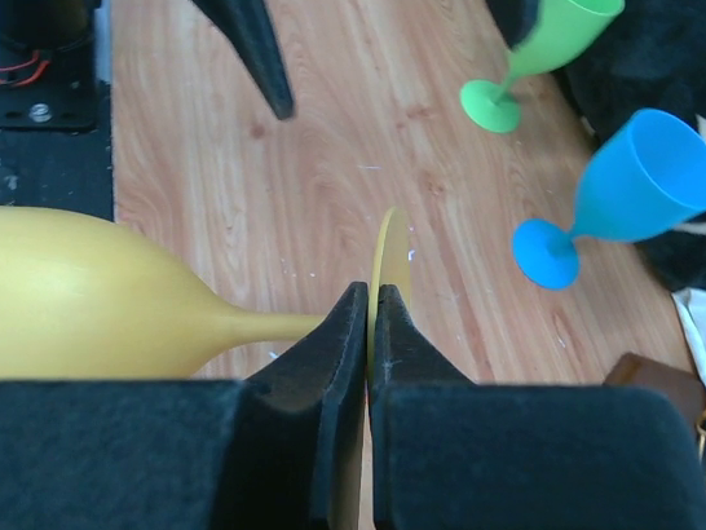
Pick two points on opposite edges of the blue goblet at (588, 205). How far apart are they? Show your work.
Actual size ≈ 18.2 cm
Edge pixels: (513, 246), (705, 143)
Apparent size = √((705 − 513)² + (246 − 143)²) = 218 px
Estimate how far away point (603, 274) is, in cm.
50.6
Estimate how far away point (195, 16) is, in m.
0.485
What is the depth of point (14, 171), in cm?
35.8
